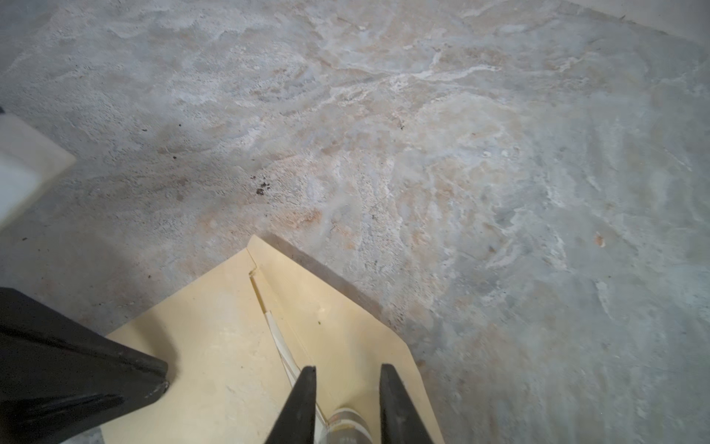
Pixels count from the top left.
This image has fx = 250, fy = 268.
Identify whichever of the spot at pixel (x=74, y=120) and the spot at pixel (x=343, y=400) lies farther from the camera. the spot at pixel (x=74, y=120)
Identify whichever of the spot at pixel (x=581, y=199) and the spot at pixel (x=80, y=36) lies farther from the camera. the spot at pixel (x=80, y=36)
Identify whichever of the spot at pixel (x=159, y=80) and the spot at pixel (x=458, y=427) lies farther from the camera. the spot at pixel (x=159, y=80)
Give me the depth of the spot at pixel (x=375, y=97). approx. 0.234 metres
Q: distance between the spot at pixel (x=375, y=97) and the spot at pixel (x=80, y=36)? approx. 0.294 metres
